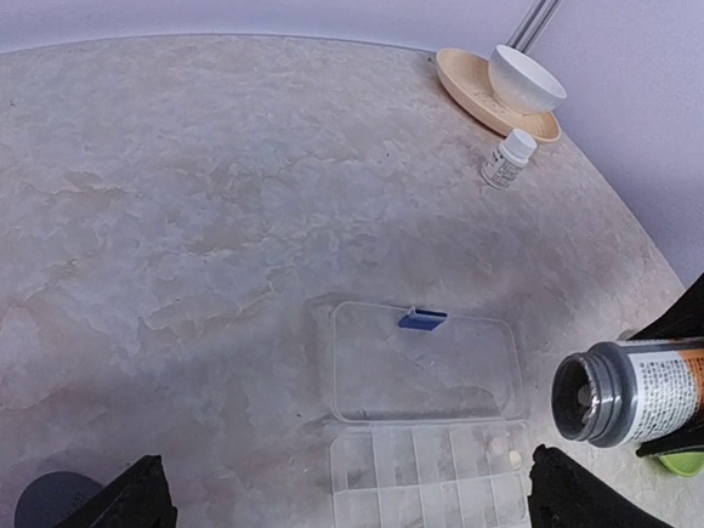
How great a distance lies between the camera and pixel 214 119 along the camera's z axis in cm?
32.2

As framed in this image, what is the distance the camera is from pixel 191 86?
337mm

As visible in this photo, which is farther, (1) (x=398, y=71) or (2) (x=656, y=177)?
(2) (x=656, y=177)

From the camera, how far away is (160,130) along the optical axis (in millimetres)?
293

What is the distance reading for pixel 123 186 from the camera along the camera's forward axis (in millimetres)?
252

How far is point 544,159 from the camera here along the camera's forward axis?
512 millimetres

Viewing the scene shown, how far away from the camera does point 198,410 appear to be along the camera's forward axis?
0.634ft

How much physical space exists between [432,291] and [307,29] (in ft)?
1.32

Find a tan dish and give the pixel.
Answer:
(459, 75)

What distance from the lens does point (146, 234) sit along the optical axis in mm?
239

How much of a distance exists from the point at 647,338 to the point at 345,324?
0.17m

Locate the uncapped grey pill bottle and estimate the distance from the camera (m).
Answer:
(635, 393), 0.150 m

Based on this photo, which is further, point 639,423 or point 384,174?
point 384,174

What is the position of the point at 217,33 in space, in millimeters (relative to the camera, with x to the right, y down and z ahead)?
(-158, -275, 443)

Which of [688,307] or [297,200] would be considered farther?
[297,200]

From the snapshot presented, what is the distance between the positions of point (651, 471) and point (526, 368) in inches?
6.52

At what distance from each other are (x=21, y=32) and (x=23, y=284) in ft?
1.02

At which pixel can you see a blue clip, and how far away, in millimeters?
[423,321], 263 millimeters

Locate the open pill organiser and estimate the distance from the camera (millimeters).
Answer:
(429,488), 211 millimeters

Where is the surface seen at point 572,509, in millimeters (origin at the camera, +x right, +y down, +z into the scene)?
(46, 51, 71)

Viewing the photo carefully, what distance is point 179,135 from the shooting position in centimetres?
29.7
